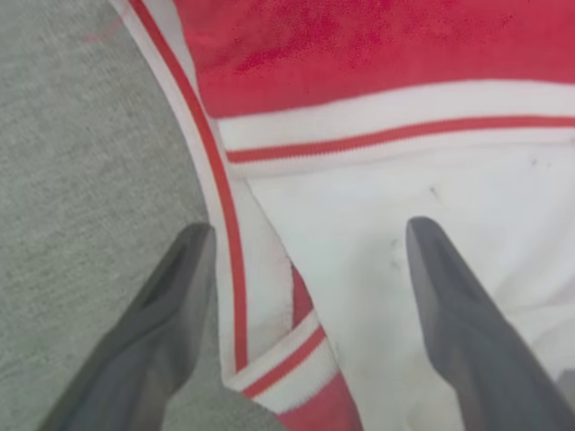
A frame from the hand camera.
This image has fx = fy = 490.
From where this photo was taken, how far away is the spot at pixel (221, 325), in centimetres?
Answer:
Depth: 14 centimetres.
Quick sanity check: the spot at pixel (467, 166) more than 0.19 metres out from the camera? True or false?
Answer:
false
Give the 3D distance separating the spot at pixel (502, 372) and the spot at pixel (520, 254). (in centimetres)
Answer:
roughly 9 centimetres
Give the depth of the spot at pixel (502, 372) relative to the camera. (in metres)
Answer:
0.07 metres from the camera.
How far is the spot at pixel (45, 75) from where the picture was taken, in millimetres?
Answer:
151 millimetres, roughly.
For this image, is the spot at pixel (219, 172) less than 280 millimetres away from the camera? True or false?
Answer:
true
